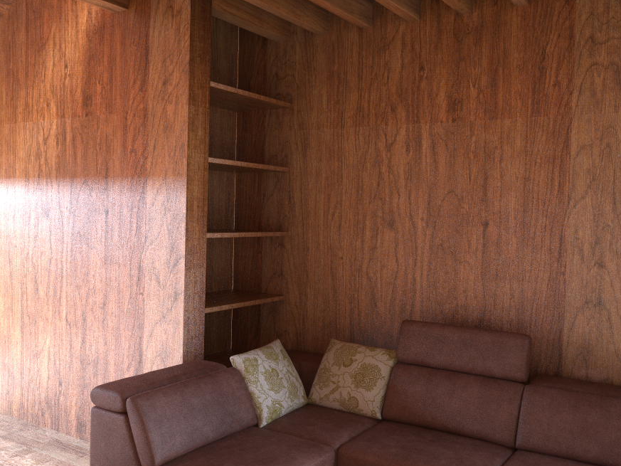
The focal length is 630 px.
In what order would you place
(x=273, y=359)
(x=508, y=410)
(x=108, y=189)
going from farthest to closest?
(x=108, y=189) → (x=273, y=359) → (x=508, y=410)

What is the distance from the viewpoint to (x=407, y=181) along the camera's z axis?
3314mm

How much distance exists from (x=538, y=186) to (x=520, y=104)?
15.9 inches

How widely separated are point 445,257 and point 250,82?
165cm

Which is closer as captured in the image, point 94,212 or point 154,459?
point 154,459

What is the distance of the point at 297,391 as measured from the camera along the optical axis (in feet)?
10.1

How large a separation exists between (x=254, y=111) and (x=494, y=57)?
1500mm

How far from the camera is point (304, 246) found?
3687mm

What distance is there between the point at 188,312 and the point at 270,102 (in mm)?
1279

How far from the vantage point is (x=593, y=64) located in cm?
280

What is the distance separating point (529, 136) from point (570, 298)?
0.78m

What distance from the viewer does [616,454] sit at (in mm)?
2421

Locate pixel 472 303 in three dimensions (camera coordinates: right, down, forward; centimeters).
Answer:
(81, 35, 313)

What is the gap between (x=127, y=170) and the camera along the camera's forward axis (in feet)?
10.7

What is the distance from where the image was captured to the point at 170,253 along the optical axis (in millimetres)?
3108

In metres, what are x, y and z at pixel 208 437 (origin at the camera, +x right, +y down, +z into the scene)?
(-0.42, 0.84, 2.60)

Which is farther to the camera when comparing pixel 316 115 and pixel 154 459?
pixel 316 115

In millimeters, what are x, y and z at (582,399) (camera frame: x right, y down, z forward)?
(1125, 688, 2577)

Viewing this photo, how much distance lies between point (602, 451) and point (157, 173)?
2.33 m

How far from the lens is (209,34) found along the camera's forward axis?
3.13 m

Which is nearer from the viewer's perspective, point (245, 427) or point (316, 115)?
point (245, 427)

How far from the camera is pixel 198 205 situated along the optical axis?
10.2ft

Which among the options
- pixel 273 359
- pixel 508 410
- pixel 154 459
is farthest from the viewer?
pixel 273 359
